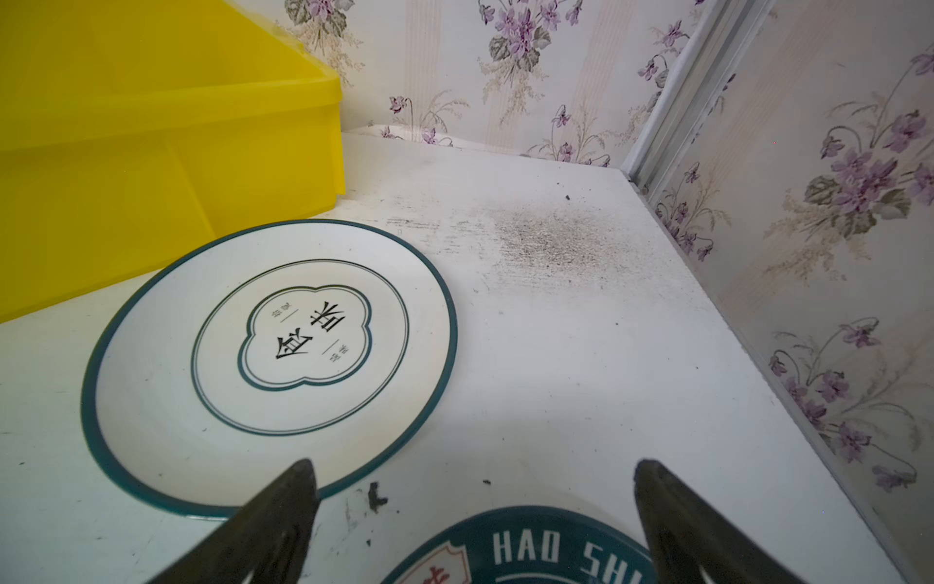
Query: What forward distance along the approach axis separates the fingertips from the plate at (277, 354)?
Result: Something like 94 millimetres.
Query: Which way to the plate at (277, 354) from the tool tip, left or right?
Result: The answer is left.
